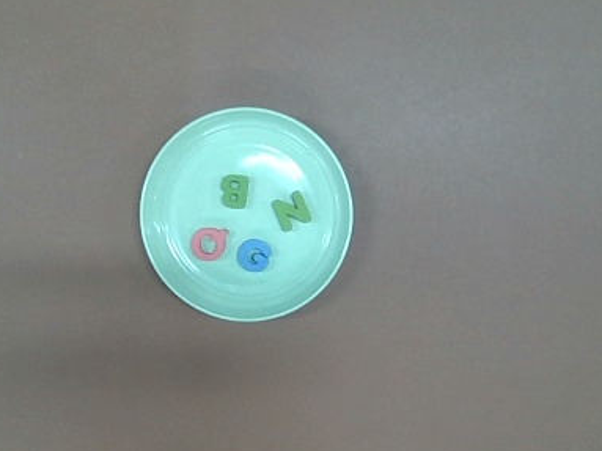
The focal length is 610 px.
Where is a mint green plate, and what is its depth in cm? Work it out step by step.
Position in the image: (247, 209)
Edge pixels: (140, 215), (352, 215)
Size in pixels = 352 - 140 = 212 px
True size ≈ 19.8 cm
Distance = focal length * true size / size in pixels = 610 * 19.8 / 212 = 57.0 cm
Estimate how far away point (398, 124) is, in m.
0.57
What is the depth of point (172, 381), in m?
0.62
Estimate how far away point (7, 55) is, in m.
0.57
